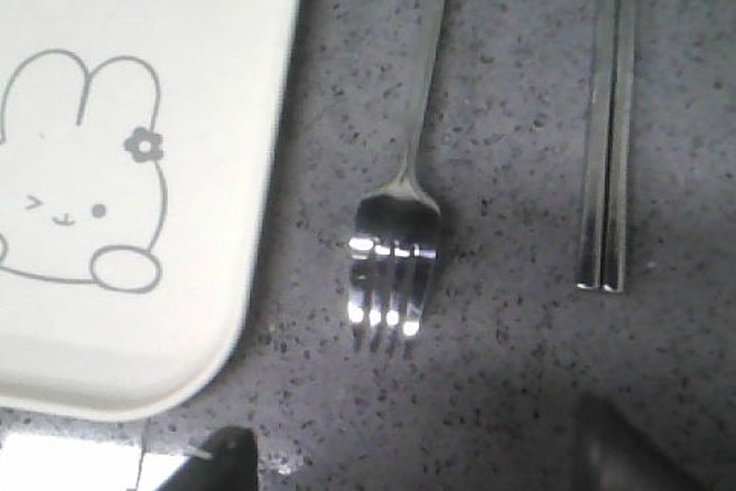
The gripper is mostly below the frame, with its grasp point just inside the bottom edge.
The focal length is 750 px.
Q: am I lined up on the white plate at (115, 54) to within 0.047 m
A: no
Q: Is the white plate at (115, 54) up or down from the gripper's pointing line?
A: up
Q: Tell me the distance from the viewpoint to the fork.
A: around 0.217 m
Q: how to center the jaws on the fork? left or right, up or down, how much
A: left 0.008 m, up 0.002 m
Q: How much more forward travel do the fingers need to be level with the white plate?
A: around 0.141 m
